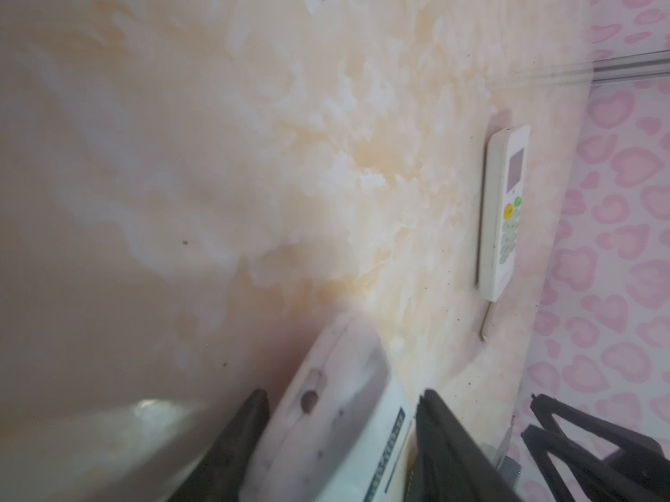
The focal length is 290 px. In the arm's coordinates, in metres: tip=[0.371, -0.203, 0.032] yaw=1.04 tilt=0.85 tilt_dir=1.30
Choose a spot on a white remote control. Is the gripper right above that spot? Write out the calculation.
White remote control: at (507, 148)
Where the gripper would land: (340, 408)
Offset right in the image ~ 0.174 m
Offset up in the image ~ 0.077 m
Image right, in the arm's axes = (cos(yaw), sin(yaw)) = (cos(1.04), sin(1.04)) = (0.506, 0.862)
Image up, in the arm's axes = (-sin(yaw), cos(yaw)) = (-0.862, 0.506)
Move = offset right * image right + offset up * image up = 0.174 * (0.506, 0.862) + 0.077 * (-0.862, 0.506) = (0.022, 0.189) m
Target = tip + move = (0.371, -0.203) + (0.022, 0.189) = (0.393, -0.014) m
Length of the move = sqrt(0.022**2 + 0.189**2) = 0.190 m
Lined up (within 0.02 m)? 0.190 >= 0.02, so no
